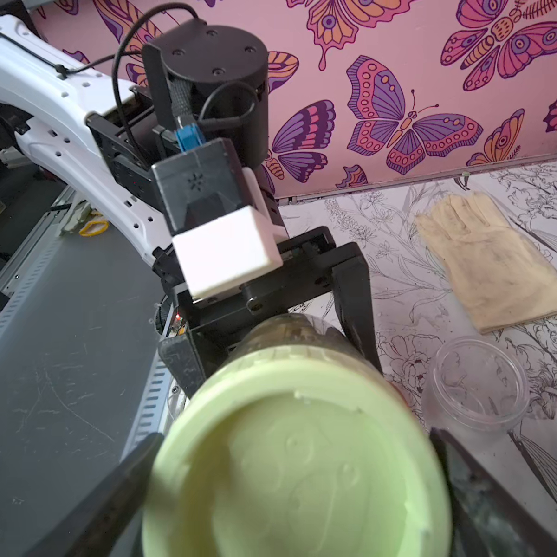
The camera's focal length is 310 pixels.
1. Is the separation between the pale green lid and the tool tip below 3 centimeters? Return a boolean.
true
